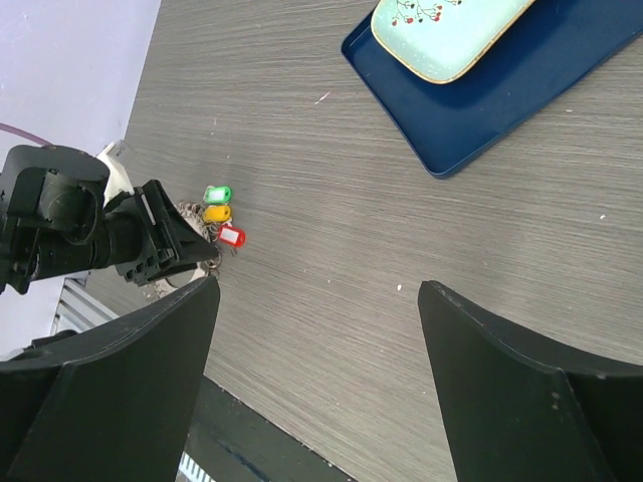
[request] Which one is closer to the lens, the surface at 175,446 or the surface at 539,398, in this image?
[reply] surface at 539,398
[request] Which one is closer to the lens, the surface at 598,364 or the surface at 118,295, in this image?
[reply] surface at 598,364
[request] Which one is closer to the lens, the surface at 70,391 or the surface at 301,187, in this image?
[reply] surface at 70,391
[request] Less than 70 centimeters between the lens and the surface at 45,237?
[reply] Yes.
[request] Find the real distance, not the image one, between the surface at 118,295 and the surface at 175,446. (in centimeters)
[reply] 61.2
